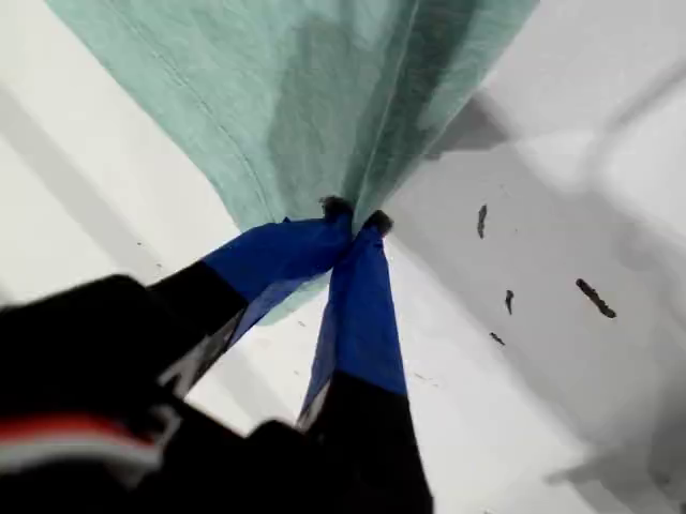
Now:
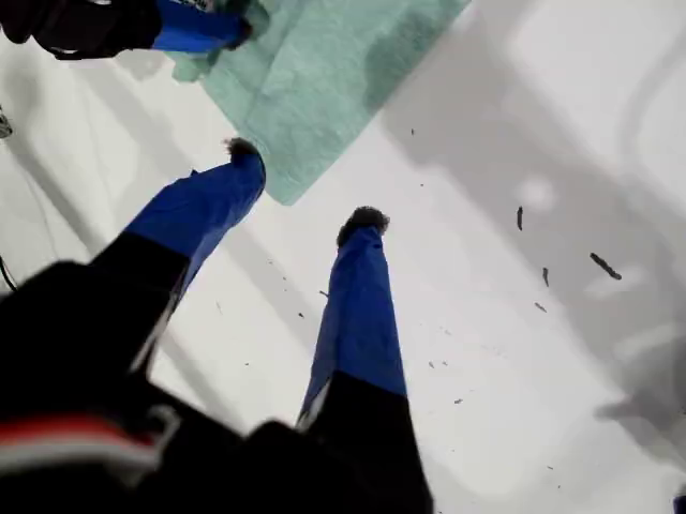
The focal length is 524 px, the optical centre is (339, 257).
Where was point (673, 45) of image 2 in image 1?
out of view
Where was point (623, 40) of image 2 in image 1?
out of view
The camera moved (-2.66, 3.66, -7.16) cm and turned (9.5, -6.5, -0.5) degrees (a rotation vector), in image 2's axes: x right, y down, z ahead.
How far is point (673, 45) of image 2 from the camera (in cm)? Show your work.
In image 1: out of view, so can't triangulate
Depth ≈ 17.4 cm
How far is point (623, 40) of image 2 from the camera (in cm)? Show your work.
In image 1: out of view, so can't triangulate
Depth ≈ 18.3 cm
